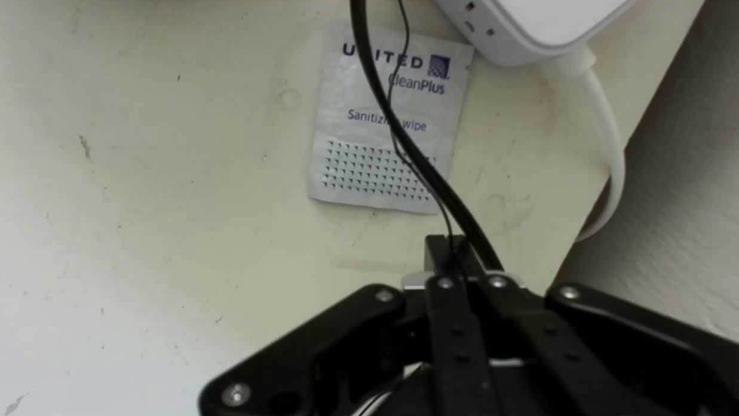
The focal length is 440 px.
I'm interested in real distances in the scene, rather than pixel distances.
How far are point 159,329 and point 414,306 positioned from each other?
0.141 meters

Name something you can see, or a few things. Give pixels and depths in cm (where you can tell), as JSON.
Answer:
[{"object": "white power block", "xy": [559, 17], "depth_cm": 15.6}, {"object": "thicker black cord", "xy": [425, 162]}, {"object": "thin black cord", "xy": [406, 46]}, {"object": "flat wipe packet", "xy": [377, 177], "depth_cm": 20.0}]

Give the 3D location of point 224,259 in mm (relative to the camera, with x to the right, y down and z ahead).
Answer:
(-67, 24, 202)

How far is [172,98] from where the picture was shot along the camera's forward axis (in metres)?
0.185

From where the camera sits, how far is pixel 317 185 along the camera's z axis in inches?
7.81

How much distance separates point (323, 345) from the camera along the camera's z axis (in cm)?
9.9

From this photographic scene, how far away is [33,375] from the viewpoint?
0.670 ft

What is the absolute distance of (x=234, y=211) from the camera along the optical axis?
0.199 metres

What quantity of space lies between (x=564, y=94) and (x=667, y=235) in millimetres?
105

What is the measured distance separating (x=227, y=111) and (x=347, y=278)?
93 millimetres

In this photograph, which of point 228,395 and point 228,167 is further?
point 228,167

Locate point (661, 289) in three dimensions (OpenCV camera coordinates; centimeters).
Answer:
(15.9, 4.5, 23.9)

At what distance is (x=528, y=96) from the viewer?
202 millimetres

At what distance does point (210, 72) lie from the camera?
18.4 centimetres

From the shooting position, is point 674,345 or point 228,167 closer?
point 674,345

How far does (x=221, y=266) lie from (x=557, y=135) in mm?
169

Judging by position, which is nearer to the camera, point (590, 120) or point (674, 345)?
point (674, 345)

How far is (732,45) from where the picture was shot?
0.215 metres
